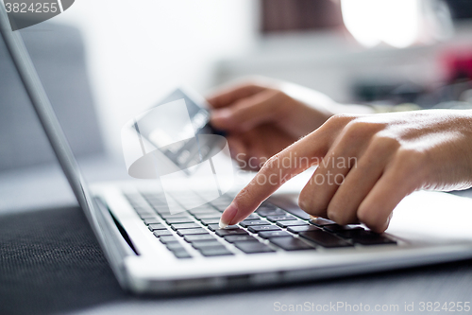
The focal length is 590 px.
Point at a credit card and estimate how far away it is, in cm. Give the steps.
Pixel: (193, 127)
Endpoints: (156, 105), (206, 158)
Apparent span = √((206 − 156)² + (158 − 105)²) = 73 px
Actual span ≈ 7.3 cm
Depth = focal length × actual span / apparent span = 590 × 7.3 / 73 = 59.0 cm
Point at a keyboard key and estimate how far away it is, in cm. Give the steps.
Pixel: (324, 238)
Endpoints: (299, 233), (351, 245)
Apparent span = √((351 − 299)² + (245 − 233)²) = 53 px
Actual span ≈ 3.3 cm
Depth = focal length × actual span / apparent span = 590 × 3.3 / 53 = 36.7 cm
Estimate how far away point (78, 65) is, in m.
0.926
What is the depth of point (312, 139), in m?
0.416
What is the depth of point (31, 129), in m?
0.763
